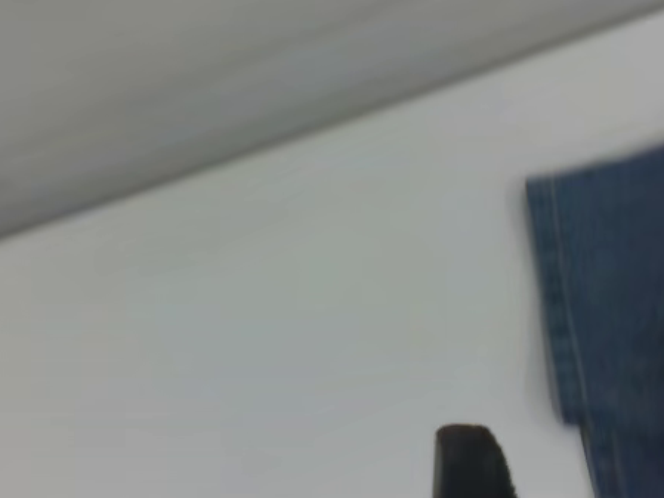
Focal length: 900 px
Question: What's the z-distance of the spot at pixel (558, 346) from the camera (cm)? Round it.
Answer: 59

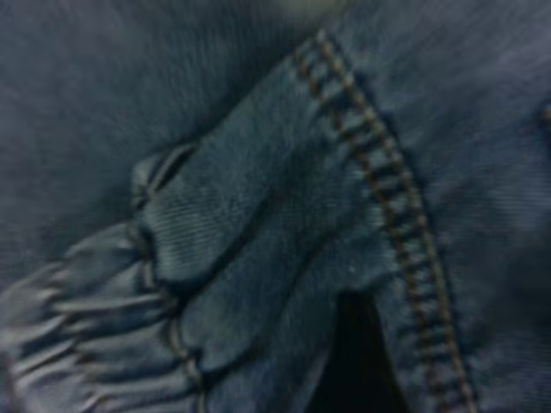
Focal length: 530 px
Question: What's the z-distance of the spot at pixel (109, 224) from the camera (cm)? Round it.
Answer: 17

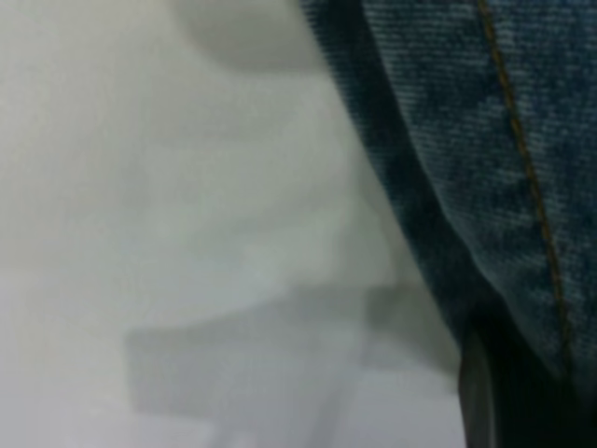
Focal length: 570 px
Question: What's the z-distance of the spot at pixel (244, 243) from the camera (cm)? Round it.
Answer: 13

